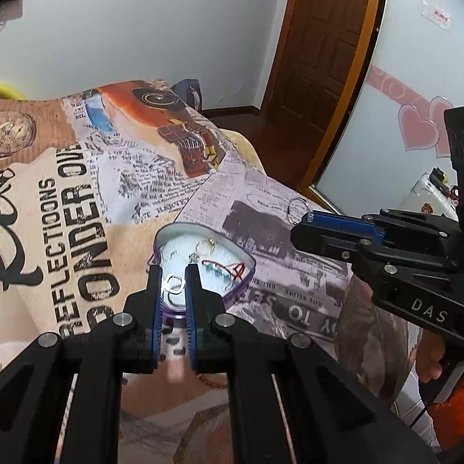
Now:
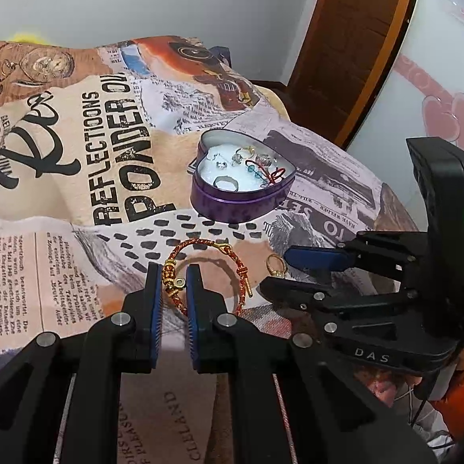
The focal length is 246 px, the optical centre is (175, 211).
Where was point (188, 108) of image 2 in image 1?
[146, 188]
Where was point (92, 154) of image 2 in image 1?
[52, 260]
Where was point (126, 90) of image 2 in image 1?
[82, 172]
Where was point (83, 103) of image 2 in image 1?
[40, 194]
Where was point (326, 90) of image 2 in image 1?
[299, 109]
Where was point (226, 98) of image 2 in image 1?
[189, 160]
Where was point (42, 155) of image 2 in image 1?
[6, 265]
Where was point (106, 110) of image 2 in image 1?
[63, 202]
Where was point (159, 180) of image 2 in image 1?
[118, 285]
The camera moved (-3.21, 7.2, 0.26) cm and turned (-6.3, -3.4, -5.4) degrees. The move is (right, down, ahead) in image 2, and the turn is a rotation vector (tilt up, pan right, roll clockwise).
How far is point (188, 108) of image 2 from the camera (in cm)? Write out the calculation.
Same point in image 1: (146, 188)
Lens distortion: too large to triangulate
Depth by eye ≈ 31.3 cm
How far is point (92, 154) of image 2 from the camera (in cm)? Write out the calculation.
Same point in image 1: (52, 260)
Lens distortion: too large to triangulate
Depth by eye ≈ 23.7 cm
